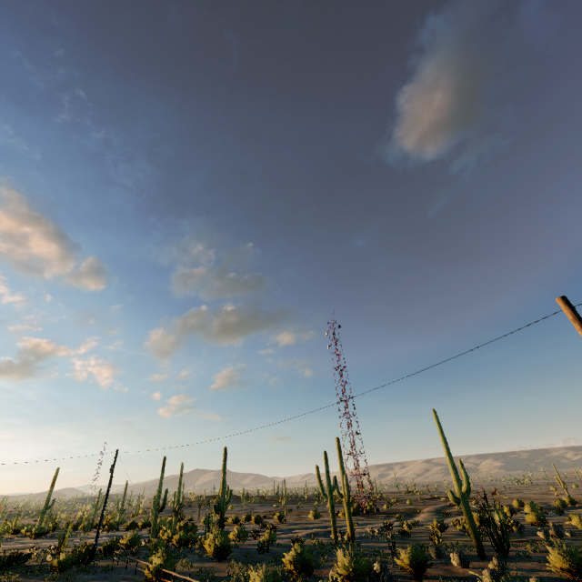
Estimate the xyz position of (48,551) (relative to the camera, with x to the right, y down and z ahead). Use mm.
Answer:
(-28862, 31028, 34656)

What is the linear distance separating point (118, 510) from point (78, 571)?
54827 millimetres

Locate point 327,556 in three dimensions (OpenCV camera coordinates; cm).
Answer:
(315, 2275, 2489)

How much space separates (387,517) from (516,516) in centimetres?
2403

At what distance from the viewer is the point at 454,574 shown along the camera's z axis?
1828 cm

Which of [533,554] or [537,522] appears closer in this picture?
[533,554]

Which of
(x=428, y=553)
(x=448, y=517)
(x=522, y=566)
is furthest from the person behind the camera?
(x=448, y=517)

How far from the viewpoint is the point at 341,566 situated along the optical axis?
1636 cm

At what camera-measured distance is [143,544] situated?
1405 inches

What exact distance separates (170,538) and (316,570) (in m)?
24.7

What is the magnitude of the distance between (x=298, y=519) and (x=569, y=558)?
6548 centimetres

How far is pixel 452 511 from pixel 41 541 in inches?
3275

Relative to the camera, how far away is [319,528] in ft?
157

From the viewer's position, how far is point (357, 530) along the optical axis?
129ft

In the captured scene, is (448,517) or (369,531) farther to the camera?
(448,517)

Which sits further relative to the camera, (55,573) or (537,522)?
(537,522)

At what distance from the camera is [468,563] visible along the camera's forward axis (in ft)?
64.3

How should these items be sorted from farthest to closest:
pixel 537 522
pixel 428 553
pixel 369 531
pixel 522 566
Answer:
pixel 537 522 > pixel 369 531 > pixel 428 553 > pixel 522 566

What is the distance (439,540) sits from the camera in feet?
92.0

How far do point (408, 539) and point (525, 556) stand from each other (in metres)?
12.7

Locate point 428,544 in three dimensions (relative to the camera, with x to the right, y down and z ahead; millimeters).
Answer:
(13478, 24777, 28469)

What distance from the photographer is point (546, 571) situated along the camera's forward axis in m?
18.0

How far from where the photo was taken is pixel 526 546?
77.8ft
